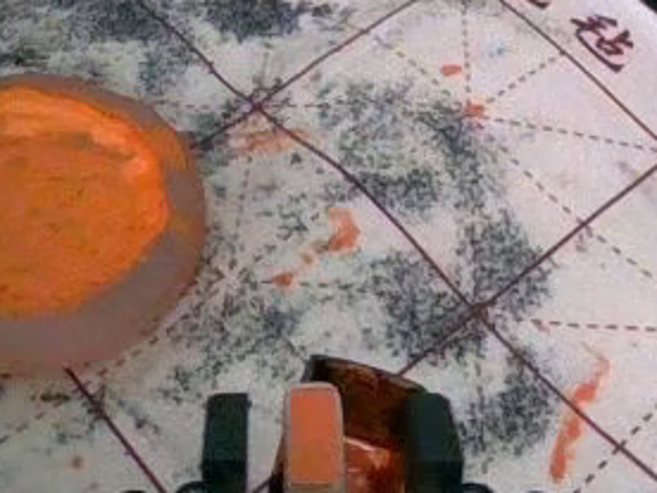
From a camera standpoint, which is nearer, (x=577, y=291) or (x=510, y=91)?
(x=577, y=291)

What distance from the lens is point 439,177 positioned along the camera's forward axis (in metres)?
0.295

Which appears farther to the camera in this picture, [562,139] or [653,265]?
[562,139]

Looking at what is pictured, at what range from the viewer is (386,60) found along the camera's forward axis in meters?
0.320

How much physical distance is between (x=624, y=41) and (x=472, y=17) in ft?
0.185

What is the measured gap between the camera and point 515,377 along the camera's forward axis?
262 millimetres

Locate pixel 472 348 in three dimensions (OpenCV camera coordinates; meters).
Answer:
(0.039, 0.027, 0.265)

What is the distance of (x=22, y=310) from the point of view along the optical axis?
0.785 ft

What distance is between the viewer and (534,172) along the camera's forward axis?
0.301 m

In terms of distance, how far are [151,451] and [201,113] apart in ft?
0.380

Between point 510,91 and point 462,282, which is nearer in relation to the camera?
point 462,282

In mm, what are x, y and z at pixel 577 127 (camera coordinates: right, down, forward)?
(83, -40, 313)

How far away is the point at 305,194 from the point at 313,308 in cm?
4.0

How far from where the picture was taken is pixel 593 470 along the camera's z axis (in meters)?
0.248

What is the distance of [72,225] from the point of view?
0.843 ft

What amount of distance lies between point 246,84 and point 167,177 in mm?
60

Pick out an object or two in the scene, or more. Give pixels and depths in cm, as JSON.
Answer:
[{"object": "block", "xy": [315, 448], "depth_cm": 15.5}]

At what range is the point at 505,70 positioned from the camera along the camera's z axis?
0.322m
